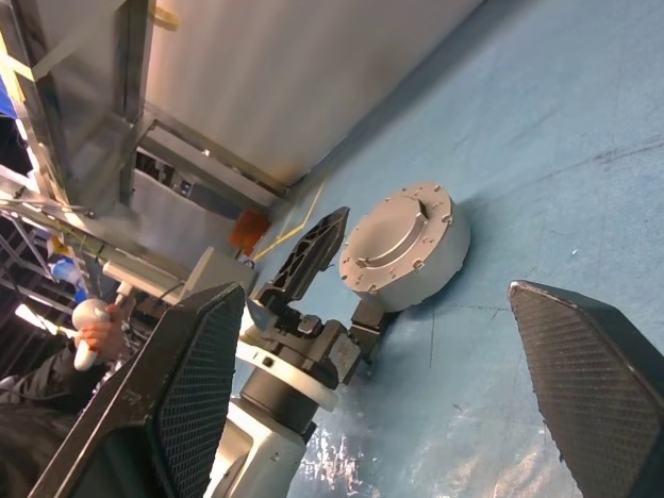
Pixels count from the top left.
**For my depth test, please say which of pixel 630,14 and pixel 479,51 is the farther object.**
pixel 479,51

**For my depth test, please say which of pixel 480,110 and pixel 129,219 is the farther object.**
pixel 129,219

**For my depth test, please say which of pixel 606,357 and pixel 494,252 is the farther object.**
pixel 494,252

